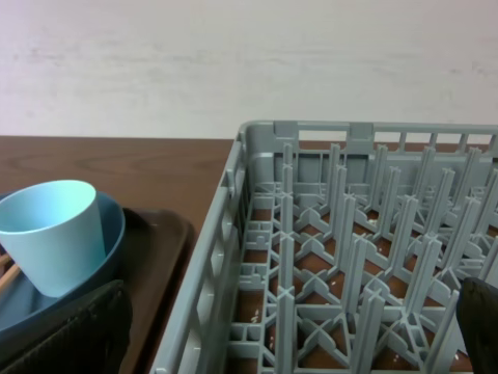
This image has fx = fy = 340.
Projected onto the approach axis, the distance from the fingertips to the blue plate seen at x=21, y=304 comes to 5.7 inches.
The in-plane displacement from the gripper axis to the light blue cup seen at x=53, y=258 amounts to 7.3 inches left and 3.6 inches down.
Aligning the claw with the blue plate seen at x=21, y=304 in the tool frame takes 9.0 inches left and 5.6 inches down.
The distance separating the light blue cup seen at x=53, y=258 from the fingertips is 9.8 inches.
